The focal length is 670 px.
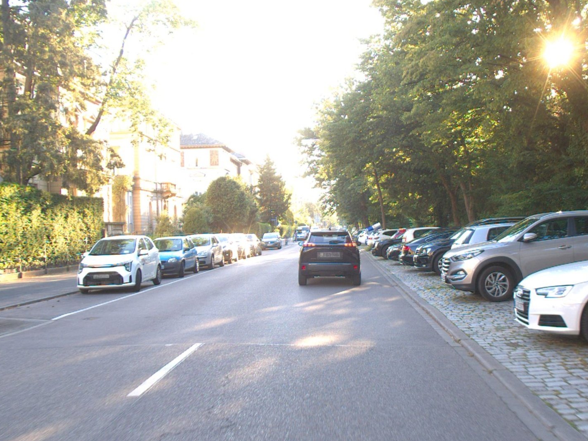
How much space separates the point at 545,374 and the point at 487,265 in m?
6.45

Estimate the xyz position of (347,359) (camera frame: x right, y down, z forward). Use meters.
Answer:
(0.64, 1.61, 8.09)

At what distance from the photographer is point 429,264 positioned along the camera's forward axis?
68.5 ft

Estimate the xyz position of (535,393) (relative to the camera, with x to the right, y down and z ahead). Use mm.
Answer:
(2293, 1559, 6279)

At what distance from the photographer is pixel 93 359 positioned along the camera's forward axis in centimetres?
845

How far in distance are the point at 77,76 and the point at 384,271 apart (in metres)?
13.7

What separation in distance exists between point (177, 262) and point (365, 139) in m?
25.1

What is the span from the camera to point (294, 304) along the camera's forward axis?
47.3ft

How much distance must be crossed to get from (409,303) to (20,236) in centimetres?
1587

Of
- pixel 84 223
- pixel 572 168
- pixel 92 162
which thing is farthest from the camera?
pixel 84 223

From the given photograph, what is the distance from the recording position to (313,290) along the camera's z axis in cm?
1756

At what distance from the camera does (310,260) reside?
18.1 meters

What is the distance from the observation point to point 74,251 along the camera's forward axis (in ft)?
95.5

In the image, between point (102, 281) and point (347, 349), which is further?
point (102, 281)

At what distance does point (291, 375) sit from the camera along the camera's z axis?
7181 mm

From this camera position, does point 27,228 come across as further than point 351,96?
No

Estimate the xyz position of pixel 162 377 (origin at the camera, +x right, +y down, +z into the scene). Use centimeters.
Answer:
(-138, 157, 705)

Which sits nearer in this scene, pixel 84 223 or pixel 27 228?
pixel 27 228

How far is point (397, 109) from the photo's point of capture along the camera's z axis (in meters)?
32.6

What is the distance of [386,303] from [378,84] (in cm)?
2371

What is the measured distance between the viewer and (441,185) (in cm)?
4760

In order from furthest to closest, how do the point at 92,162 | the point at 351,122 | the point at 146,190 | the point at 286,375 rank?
the point at 146,190 > the point at 351,122 > the point at 92,162 > the point at 286,375

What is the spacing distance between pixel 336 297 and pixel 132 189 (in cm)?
4636
